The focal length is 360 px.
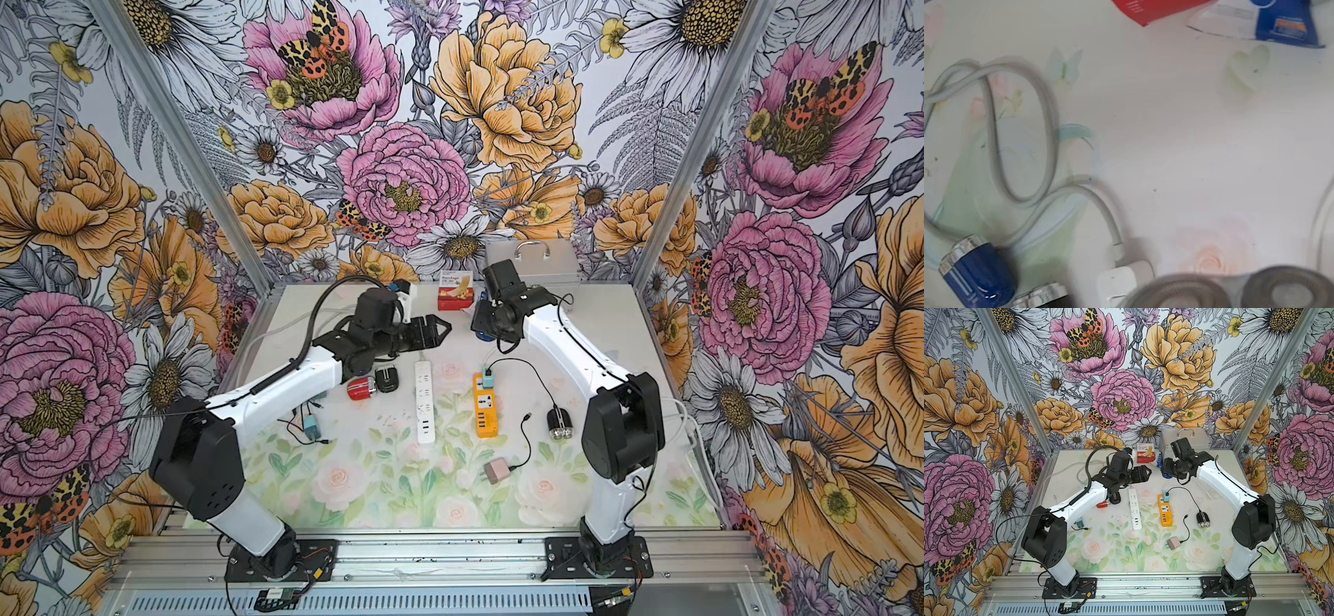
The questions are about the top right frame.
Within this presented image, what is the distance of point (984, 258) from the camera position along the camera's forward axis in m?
0.39

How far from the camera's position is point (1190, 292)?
7.2 centimetres

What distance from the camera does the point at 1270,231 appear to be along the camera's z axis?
255 mm

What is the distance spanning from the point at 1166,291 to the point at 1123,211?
0.27 meters

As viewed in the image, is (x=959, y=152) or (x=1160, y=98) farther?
(x=959, y=152)

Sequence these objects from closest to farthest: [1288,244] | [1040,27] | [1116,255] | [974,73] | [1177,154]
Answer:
[1288,244] < [1177,154] < [1116,255] < [1040,27] < [974,73]

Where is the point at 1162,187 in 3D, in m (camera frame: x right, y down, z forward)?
(0.031, 0.028, 0.317)

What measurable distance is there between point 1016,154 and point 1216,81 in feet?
0.77

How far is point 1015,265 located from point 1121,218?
14.0 cm

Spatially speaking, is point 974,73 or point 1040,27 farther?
point 974,73

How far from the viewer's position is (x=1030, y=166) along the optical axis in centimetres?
41.4

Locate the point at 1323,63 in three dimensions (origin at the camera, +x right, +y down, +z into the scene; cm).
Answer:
(14.3, -6.3, 24.1)

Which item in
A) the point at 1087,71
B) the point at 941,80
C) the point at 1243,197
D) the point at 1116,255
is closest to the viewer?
the point at 1243,197

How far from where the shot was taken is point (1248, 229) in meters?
0.27

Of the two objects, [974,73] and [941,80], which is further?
[941,80]

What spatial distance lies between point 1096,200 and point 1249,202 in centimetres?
14.8

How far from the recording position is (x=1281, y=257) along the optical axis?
0.814 feet

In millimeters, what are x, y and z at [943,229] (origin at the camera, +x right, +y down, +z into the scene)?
(-201, 82, 489)

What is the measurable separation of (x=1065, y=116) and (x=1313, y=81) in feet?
0.80

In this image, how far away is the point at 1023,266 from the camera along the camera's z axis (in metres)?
0.41

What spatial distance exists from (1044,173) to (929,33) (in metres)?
0.26

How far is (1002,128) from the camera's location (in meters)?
0.44

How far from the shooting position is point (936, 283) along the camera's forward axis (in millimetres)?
490
